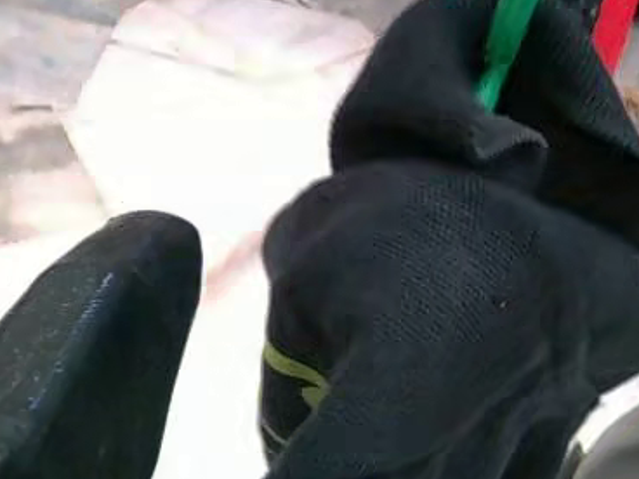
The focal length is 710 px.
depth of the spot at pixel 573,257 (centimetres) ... 11.5
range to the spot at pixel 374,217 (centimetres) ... 11.5
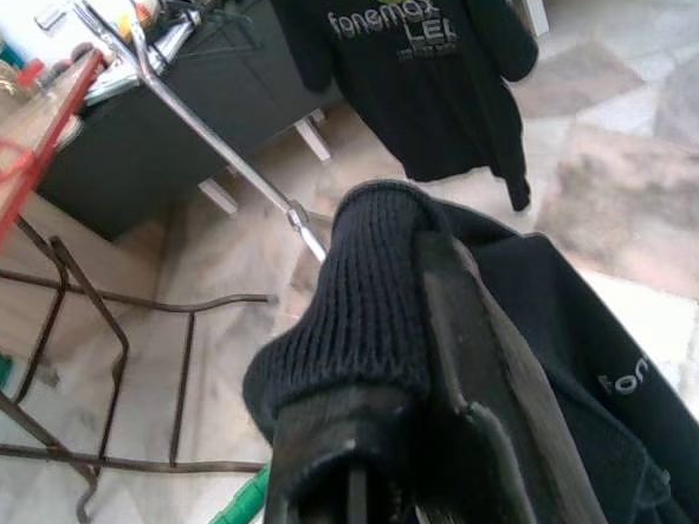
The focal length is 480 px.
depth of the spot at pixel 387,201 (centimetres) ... 8.1
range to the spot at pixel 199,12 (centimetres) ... 121.9
